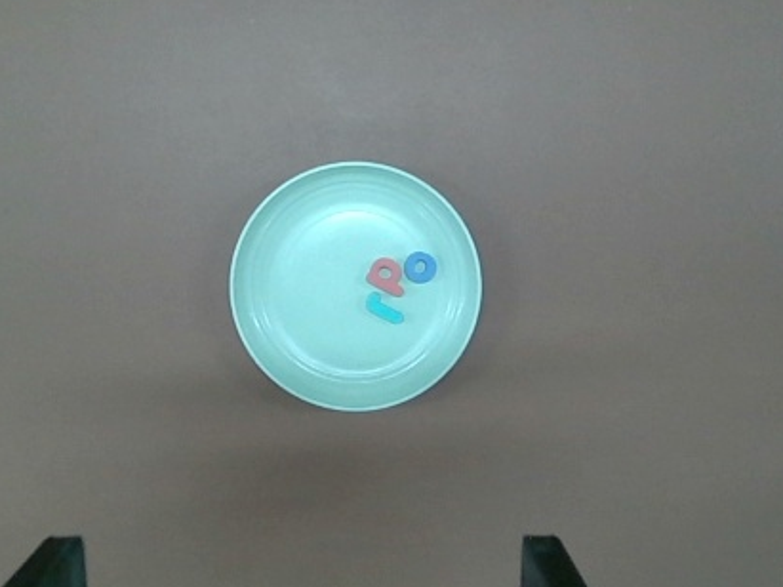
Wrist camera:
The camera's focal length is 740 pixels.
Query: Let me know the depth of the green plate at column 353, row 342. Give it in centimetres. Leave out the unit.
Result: 60.5
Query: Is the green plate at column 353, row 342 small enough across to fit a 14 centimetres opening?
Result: No.
